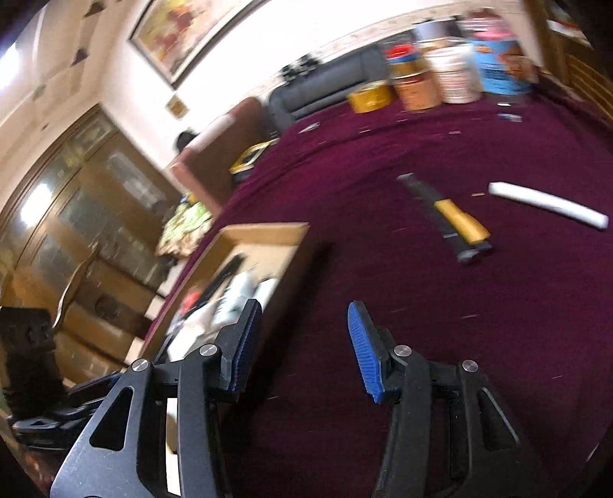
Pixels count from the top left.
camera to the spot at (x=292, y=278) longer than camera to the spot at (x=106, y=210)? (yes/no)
No.
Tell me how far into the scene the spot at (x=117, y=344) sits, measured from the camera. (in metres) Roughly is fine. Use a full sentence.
The distance from the camera to the spot at (x=117, y=344) is 2.1 m.
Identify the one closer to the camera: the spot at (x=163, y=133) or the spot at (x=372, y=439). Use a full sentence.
Comparing how far the spot at (x=163, y=133) and the spot at (x=372, y=439) are from the camera, the nearer is the spot at (x=372, y=439).
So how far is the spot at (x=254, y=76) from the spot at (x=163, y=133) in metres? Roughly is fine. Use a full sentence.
The segment joining the spot at (x=254, y=76) and the spot at (x=163, y=133) has a length of 1.6 m.
